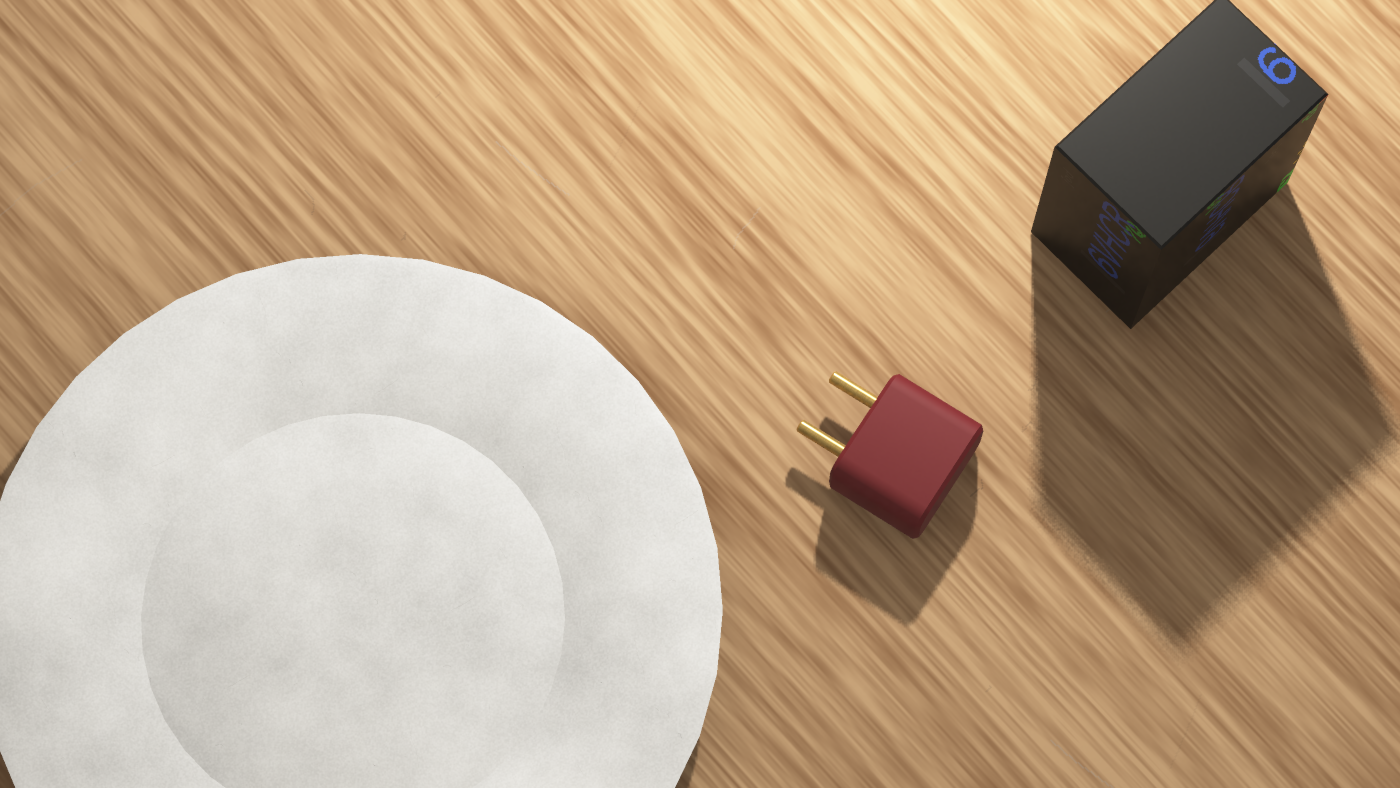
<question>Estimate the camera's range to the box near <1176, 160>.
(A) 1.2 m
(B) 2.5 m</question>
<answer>(A)</answer>
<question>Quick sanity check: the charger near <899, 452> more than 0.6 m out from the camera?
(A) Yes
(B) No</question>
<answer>(A)</answer>
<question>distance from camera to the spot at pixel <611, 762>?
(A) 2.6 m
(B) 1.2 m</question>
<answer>(B)</answer>
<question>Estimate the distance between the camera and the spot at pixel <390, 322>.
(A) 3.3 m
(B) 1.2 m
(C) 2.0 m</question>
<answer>(B)</answer>
